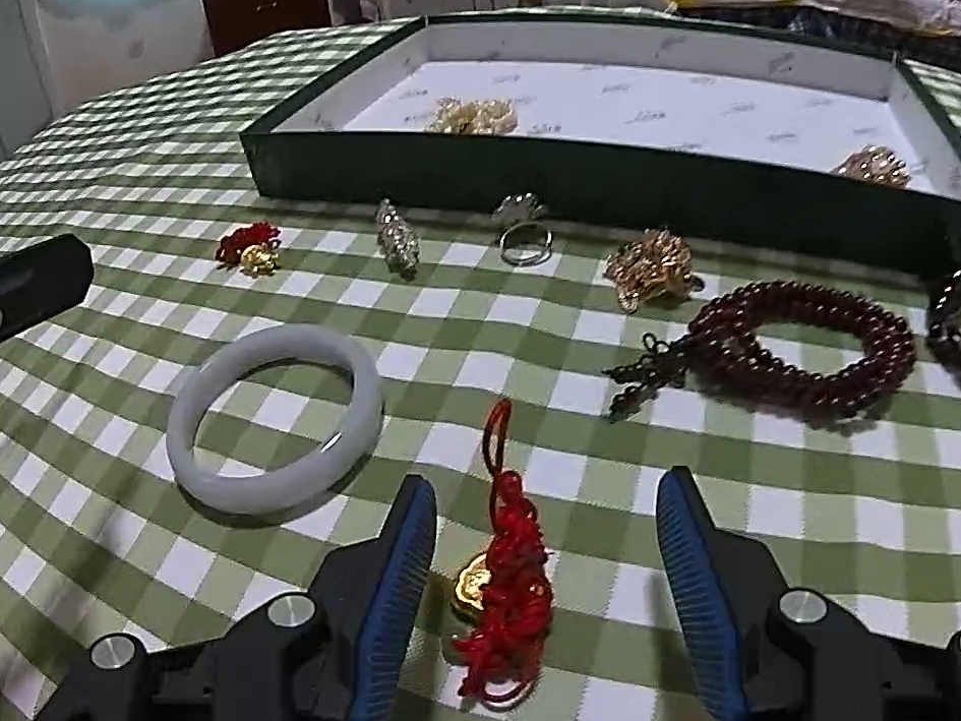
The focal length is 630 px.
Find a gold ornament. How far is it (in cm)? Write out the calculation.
Position in the image: (654, 266)
Endpoints: (612, 285), (691, 255)
Size in the image = √((691 − 612)² + (285 − 255)²) = 85 px
Physical size ≈ 2.9 cm
Distance = focal length × physical size / size in the image = 630 × 2.9 / 85 = 21.5 cm
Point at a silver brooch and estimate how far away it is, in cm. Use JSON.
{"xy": [400, 241], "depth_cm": 22.8}
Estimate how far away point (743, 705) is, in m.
0.06
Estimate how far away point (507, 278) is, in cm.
21.9
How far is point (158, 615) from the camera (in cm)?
12.5
